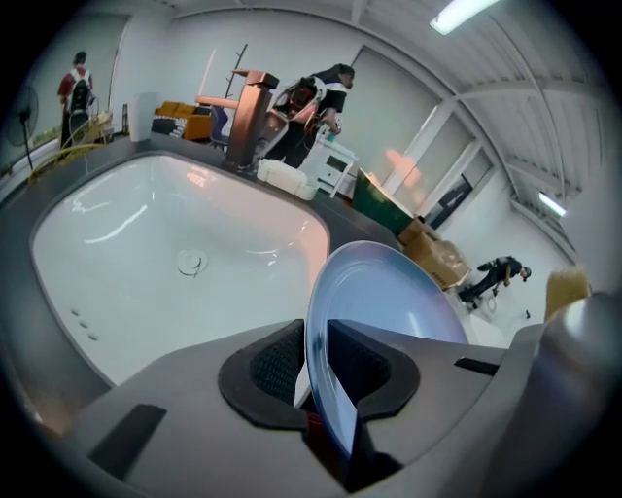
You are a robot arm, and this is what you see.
The segment joining the copper-coloured faucet @ 247,117 and the surface at 268,194 has a length of 141 mm.
Comparing the copper-coloured faucet @ 247,117 and the surface at 402,212, the more distant object is the surface at 402,212.
Depth-wise, of the surface at 433,228 and the surface at 293,207, the nearer is the surface at 293,207.
Between the surface at 268,194 and the surface at 414,238, the one that comes first in depth is the surface at 268,194.
